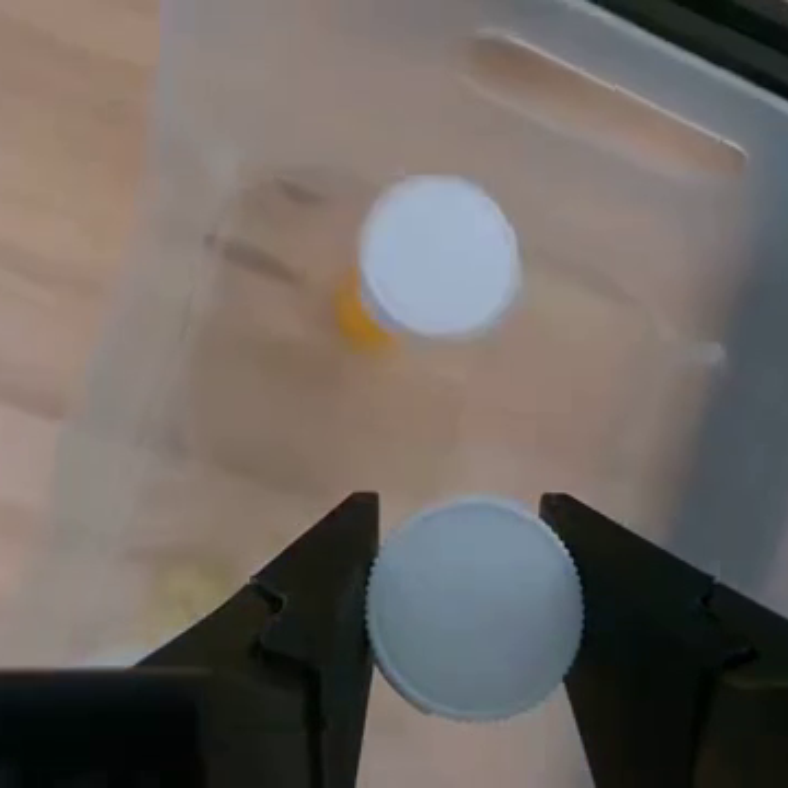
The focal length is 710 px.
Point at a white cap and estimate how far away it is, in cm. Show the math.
Location: (476, 613)
Edge pixels: (474, 497), (474, 719)
Apparent span = 719 − 497 = 222 px
Real span ≈ 2.6 cm
Distance from the camera = focal length × real span ÷ apparent span = 710 × 2.6 ÷ 222 = 8.3 cm
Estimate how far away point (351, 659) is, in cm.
7.7
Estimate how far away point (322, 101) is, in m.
0.177
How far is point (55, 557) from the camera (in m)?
0.169
